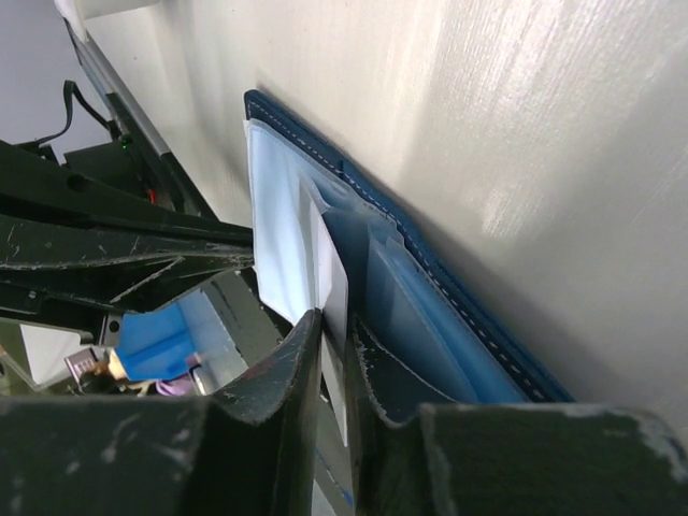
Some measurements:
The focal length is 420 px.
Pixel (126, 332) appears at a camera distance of 64.8 cm.
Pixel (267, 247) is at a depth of 17.4 cm.
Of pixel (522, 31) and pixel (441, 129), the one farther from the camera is pixel (441, 129).
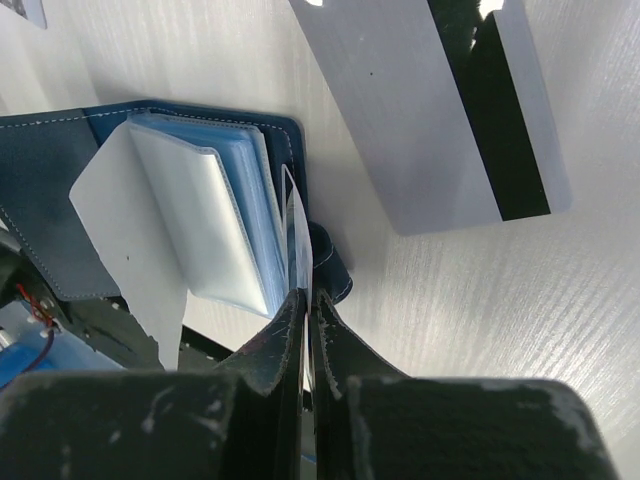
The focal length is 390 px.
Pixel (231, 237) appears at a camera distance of 16.2 cm.
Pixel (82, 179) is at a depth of 14.5 cm.
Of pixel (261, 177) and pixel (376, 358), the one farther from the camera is pixel (261, 177).
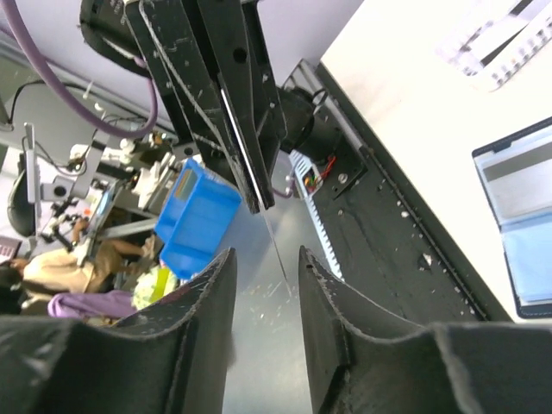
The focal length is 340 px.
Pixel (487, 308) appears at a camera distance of 29.6 cm.
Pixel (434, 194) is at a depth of 37.5 cm.
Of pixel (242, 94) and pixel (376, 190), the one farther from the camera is pixel (376, 190).
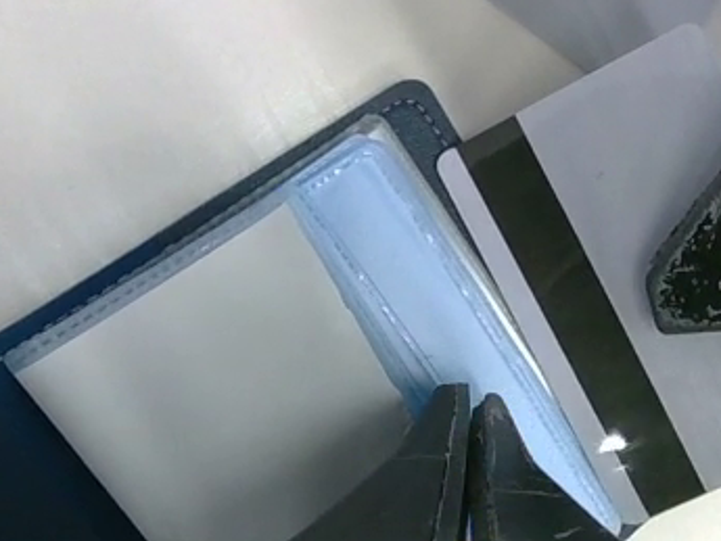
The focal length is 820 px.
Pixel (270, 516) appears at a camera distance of 14.1 cm.
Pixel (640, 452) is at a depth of 15.9 cm.
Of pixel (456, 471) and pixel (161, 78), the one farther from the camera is pixel (161, 78).
